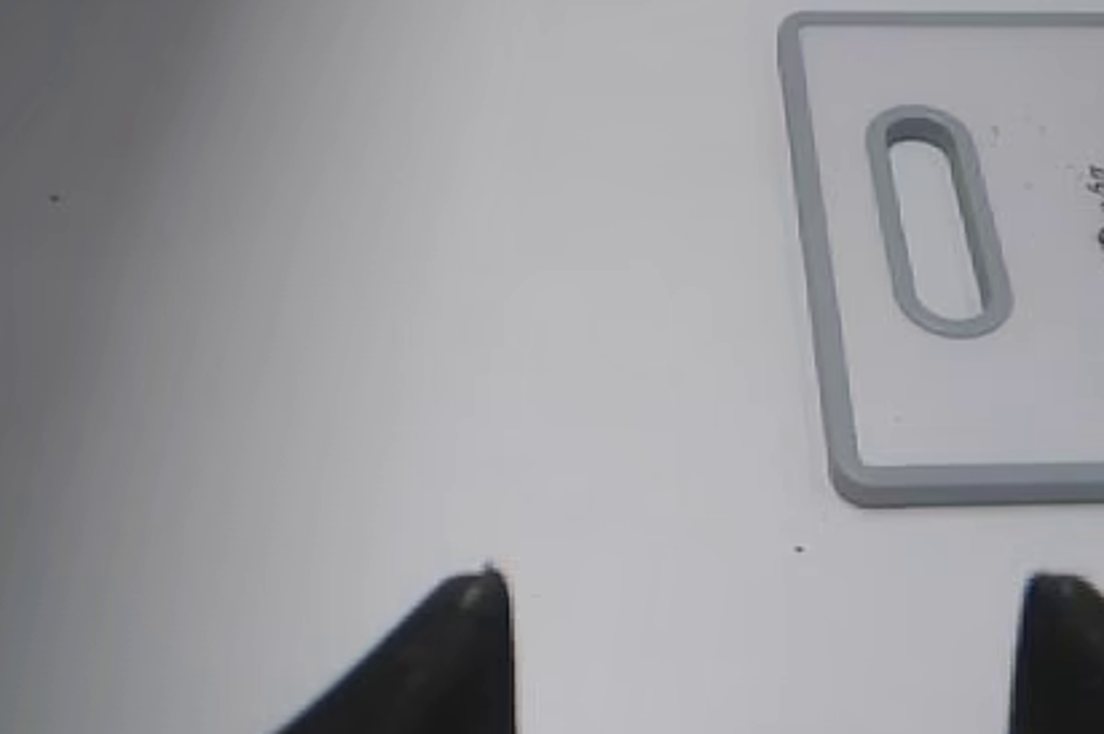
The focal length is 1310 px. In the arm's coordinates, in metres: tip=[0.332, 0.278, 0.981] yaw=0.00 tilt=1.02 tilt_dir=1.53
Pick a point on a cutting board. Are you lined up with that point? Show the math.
Cutting board: pixel (821, 253)
Where the gripper would land if lowered vertically: below the image
Gap right in the image ~ 0.041 m
Gap up in the image ~ 0.250 m
Image right, in the arm's axes = (cos(yaw), sin(yaw)) = (cos(0.00), sin(0.00)) = (1.000, 0.000)
Image up, in the arm's axes = (-sin(yaw), cos(yaw)) = (0.000, 1.000)
Move = gap right * image right + gap up * image up = 0.041 * (1.000, 0.000) + 0.250 * (0.000, 1.000) = (0.041, 0.250) m
Target = tip + move = (0.332, 0.278) + (0.041, 0.250) = (0.373, 0.528) m
Distance to move = sqrt(0.041**2 + 0.250**2) = 0.253 m
Lined up (within 0.02 m)? 0.253 >= 0.02, so no
